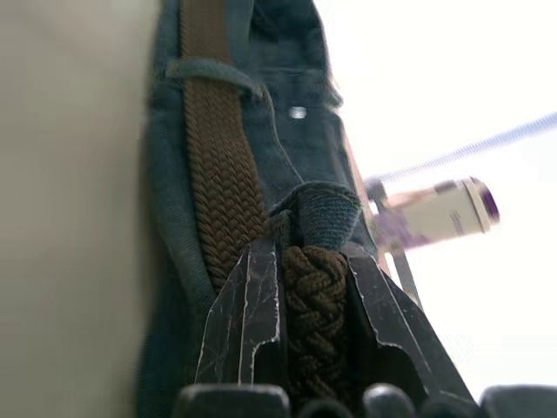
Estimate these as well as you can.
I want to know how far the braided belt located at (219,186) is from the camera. In this image, the depth of the braided belt located at (219,186) is roughly 0.121 m.
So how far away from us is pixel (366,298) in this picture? Pixel (366,298) has a depth from the camera of 0.067 m.
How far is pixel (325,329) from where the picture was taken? Along the camera's viewing axis, pixel (325,329) is 0.068 m out.
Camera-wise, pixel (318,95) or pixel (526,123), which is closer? In the comparison between pixel (318,95) and pixel (526,123), the closer to the camera is pixel (318,95).
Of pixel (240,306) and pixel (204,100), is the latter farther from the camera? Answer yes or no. Yes
